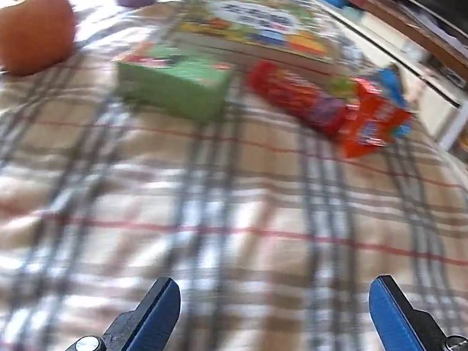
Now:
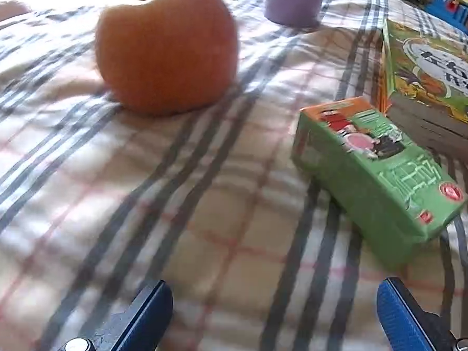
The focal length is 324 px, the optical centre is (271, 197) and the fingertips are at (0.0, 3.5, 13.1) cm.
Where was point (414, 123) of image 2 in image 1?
[192, 48]
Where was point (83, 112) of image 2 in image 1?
out of view
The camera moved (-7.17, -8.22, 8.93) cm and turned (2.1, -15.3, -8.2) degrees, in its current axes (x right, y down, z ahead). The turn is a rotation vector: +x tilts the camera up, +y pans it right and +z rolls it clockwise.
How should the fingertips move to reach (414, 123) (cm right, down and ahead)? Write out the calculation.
In image 1: (192, 48)
Lens distortion: too large to triangulate
Depth by eye ≈ 20.1 cm
Right of the camera ≈ 9.7 cm
Down from the camera ≈ -5.0 cm
Offset = (right, down, depth) - fingertips = (9.7, -5.0, 20.1) - (0.0, 3.5, 13.1) = (9.7, -8.5, 7.0) cm
If I closed now, would that point be between the fingertips? no
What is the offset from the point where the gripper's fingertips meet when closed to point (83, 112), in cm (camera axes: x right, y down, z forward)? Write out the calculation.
In image 1: out of view, so can't triangulate
Depth by eye ≈ 17.1 cm
Right of the camera ≈ -11.6 cm
Down from the camera ≈ -5.3 cm
Offset = (right, down, depth) - fingertips = (-11.6, -5.3, 17.1) - (0.0, 3.5, 13.1) = (-11.6, -8.8, 4.0) cm
If I closed now, would that point be between the fingertips? no
